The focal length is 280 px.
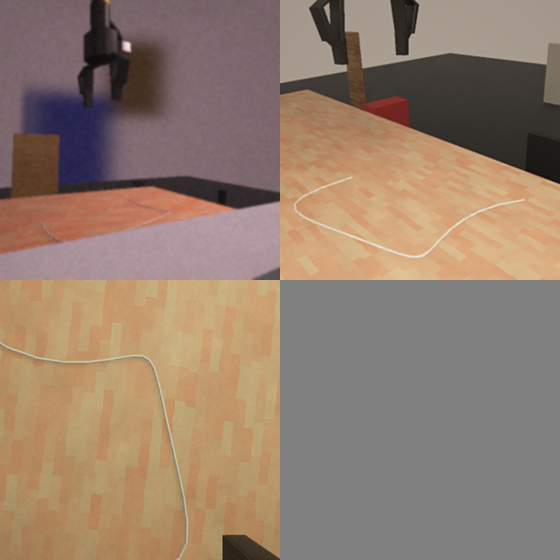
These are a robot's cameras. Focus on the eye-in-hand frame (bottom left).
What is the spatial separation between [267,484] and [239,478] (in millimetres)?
39

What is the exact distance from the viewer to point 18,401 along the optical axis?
1.139 feet

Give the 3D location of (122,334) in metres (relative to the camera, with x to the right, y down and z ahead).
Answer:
(-0.024, -0.113, 0.374)

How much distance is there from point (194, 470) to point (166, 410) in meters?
0.088

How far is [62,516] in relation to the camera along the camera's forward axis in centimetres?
35.3

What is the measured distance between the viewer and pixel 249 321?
405 mm

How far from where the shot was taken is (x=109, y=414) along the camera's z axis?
368 millimetres

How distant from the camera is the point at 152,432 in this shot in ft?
1.238

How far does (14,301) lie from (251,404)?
0.342m

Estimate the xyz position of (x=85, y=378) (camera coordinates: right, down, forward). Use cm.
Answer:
(-7.2, -5.4, 36.3)

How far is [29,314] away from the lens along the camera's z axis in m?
0.353

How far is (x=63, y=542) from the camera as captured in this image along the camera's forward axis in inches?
13.88

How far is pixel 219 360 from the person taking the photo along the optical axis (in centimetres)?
39.6

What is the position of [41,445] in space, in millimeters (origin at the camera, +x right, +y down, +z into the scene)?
(-127, 33, 351)

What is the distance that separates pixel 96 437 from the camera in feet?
1.194
